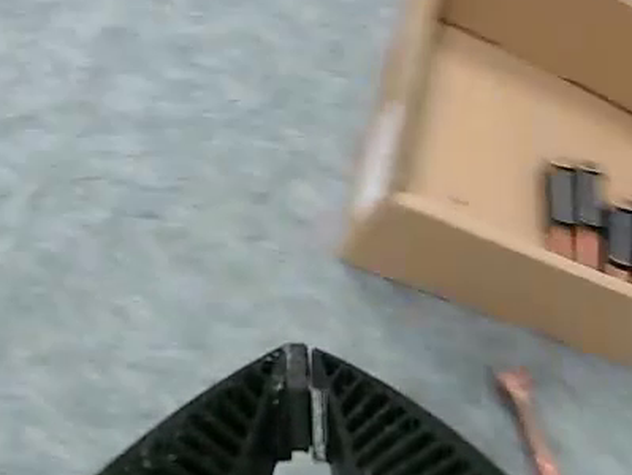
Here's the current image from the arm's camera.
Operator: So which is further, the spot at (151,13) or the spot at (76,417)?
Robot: the spot at (151,13)
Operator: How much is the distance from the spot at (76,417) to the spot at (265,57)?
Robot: ~0.198m
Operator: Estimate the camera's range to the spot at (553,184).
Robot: ~0.368m
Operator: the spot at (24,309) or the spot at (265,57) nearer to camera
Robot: the spot at (24,309)
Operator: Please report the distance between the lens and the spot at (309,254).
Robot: ~0.335m
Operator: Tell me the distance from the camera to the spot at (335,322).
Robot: ~0.325m
